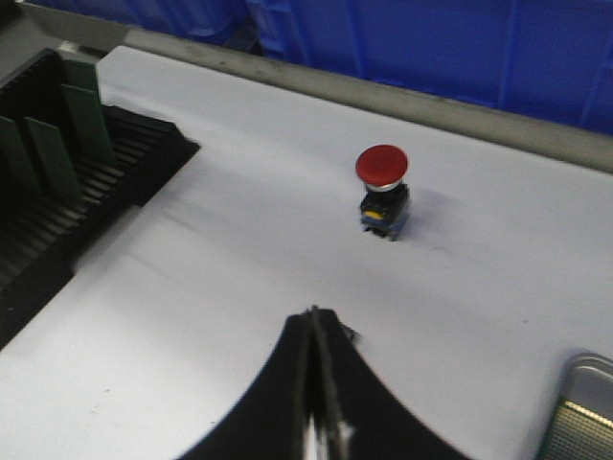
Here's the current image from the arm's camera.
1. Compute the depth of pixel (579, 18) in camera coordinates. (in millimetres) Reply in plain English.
From where the picture was taken, pixel (579, 18) is about 307 millimetres away.
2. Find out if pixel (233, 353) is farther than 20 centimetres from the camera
Yes.
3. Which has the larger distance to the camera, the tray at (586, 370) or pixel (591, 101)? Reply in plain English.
Of the tray at (586, 370) and pixel (591, 101), the more remote from the camera is pixel (591, 101).
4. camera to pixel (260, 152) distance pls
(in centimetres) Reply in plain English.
The distance from the camera to pixel (260, 152) is 49 centimetres.
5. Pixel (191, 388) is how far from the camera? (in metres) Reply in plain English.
In this image, the depth of pixel (191, 388) is roughly 0.35 metres.
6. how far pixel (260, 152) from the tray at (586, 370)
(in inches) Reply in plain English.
The estimated distance from the tray at (586, 370) to pixel (260, 152) is 13 inches.
